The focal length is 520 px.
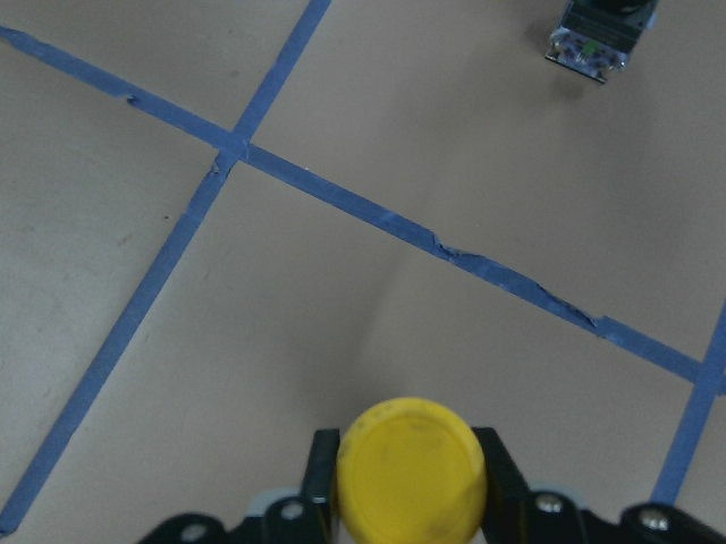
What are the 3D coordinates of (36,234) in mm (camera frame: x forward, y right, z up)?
(244, -156, 16)

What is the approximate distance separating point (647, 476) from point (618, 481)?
0.012 meters

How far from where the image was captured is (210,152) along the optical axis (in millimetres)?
250

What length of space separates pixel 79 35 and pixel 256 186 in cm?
12.4

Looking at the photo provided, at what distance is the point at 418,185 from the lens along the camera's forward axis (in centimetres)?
24.4

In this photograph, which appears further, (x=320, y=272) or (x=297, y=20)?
(x=297, y=20)

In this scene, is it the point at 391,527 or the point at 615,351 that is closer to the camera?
the point at 391,527

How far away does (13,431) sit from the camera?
22.7cm

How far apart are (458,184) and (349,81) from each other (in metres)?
0.074

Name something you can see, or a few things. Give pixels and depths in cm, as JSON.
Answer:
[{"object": "yellow button", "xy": [411, 467], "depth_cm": 13.4}]

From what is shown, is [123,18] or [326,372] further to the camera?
[123,18]

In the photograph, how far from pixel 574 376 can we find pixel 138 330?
7.58 inches

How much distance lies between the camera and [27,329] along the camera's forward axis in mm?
236

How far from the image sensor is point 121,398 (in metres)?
0.229

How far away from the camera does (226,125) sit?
253 millimetres

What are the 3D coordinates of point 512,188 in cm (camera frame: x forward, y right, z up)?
(24.3, 6.6, 3.7)

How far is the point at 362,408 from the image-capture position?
0.739 feet

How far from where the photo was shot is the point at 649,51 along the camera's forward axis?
0.255m
